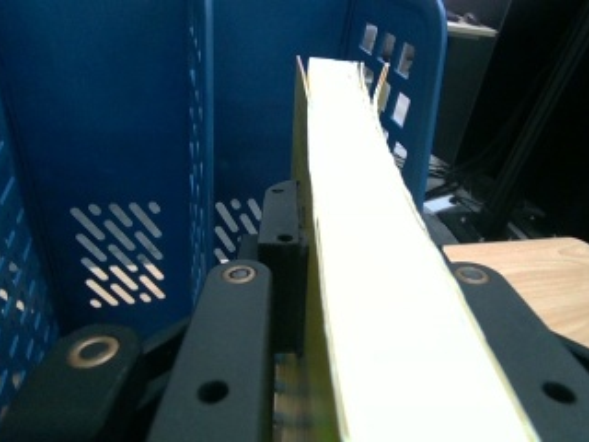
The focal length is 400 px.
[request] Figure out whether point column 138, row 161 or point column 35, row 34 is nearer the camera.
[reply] Point column 35, row 34.
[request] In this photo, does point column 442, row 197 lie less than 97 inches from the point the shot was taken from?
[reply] Yes.
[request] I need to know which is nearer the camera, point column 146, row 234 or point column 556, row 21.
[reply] Point column 146, row 234.
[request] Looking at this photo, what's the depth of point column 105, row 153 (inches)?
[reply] Approx. 8.5 inches.
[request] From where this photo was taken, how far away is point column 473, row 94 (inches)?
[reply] Approx. 62.9 inches.
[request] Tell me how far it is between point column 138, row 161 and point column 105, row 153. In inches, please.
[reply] Approx. 0.7 inches.
